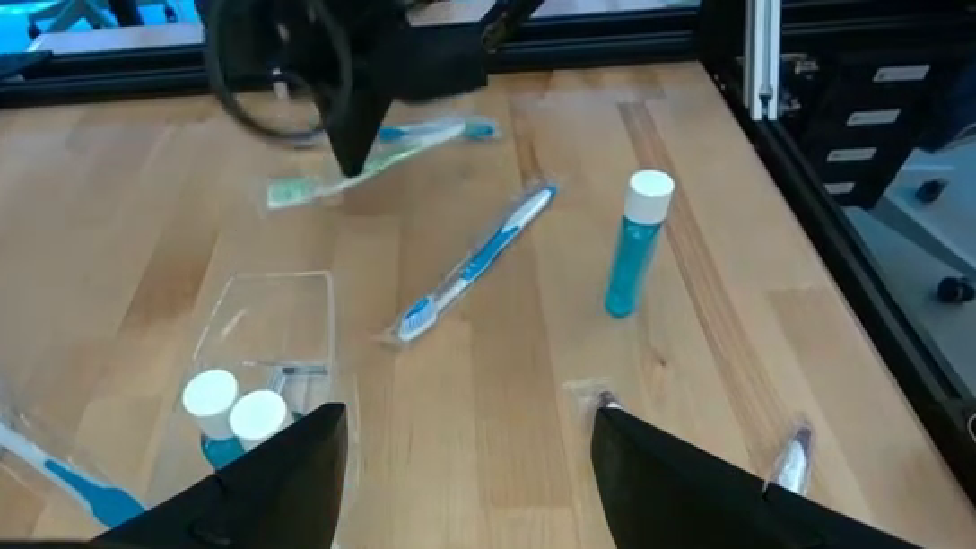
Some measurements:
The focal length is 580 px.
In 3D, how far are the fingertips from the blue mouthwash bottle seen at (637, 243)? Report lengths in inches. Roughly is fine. 10 in.
